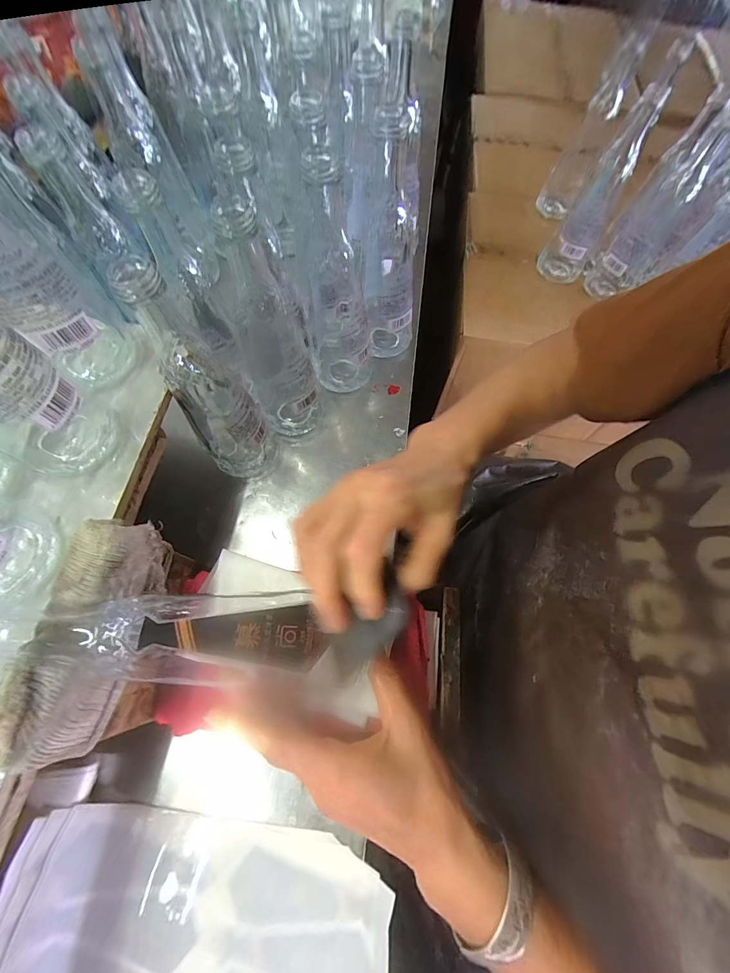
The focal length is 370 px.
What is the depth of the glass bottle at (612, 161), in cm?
52.4
